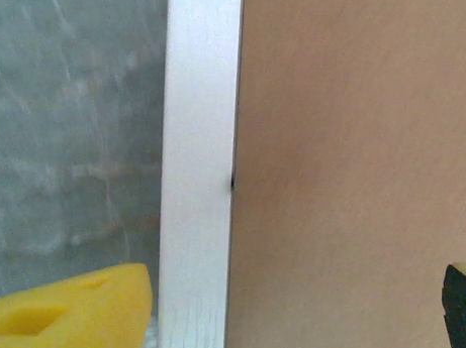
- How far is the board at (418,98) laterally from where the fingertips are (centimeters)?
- 4.2 centimeters to the right
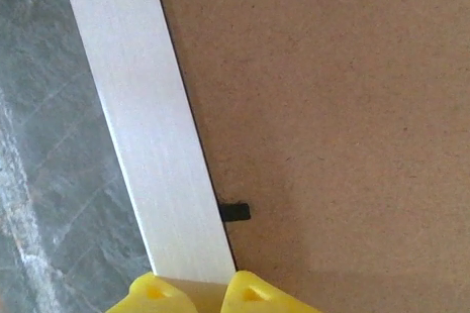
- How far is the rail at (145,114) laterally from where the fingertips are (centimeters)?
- 1.8 centimeters to the left
